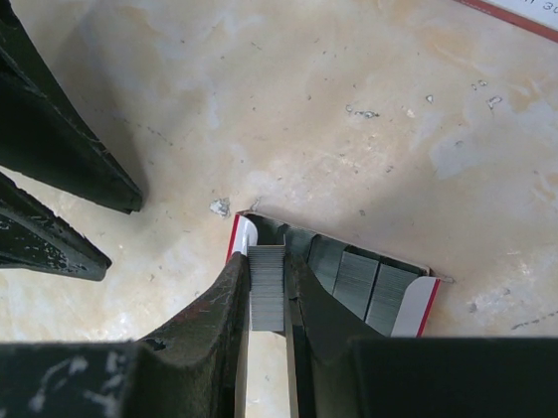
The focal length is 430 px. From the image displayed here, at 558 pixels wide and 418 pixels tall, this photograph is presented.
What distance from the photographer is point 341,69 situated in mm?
144

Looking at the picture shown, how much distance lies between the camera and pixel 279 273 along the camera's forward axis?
140mm

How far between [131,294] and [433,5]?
16.2 cm

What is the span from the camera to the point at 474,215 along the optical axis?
137mm

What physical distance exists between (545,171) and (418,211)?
3.9 cm

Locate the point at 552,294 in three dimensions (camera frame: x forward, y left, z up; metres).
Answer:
(0.133, -0.086, -0.027)

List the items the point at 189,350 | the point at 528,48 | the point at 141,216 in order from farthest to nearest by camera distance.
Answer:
the point at 141,216 → the point at 528,48 → the point at 189,350

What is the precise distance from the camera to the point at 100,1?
173mm

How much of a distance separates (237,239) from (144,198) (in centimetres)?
4.7

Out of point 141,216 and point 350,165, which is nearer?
point 350,165

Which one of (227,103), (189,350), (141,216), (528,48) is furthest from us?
(141,216)

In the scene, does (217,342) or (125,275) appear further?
(125,275)

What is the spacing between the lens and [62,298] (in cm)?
20.5

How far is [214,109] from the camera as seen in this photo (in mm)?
162

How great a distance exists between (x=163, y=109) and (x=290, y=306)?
107mm

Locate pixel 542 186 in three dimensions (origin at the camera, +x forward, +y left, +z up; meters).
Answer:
(0.129, -0.080, 0.007)

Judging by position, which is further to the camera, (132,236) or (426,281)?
(132,236)

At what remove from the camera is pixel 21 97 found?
0.142 meters

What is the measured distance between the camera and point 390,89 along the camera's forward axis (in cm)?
14.0

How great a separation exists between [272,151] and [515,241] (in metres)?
0.086

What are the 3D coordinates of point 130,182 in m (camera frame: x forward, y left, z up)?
(0.170, 0.058, 0.011)

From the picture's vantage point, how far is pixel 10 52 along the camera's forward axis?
13.4 cm
